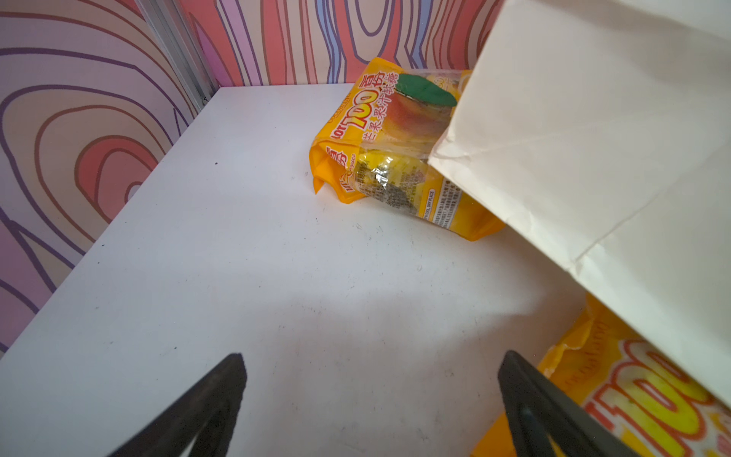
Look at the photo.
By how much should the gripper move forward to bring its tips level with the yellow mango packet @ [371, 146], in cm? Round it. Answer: 14 centimetres
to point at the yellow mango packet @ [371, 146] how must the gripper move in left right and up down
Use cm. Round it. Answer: Right by 1 centimetre, up by 5 centimetres
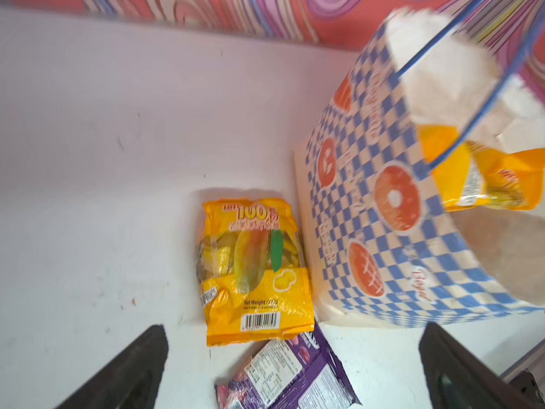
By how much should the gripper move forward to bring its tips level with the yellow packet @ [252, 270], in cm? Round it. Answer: 18 centimetres
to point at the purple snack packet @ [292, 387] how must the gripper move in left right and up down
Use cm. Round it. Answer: Right by 1 centimetre, down by 25 centimetres
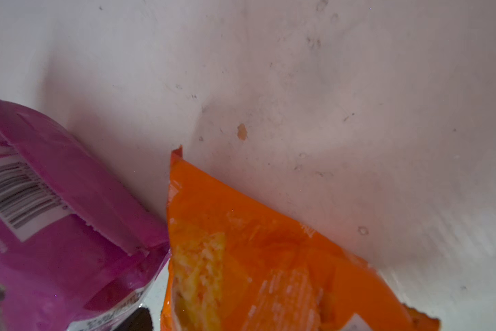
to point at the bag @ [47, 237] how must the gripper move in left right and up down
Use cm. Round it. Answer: Left by 9 centimetres, up by 2 centimetres
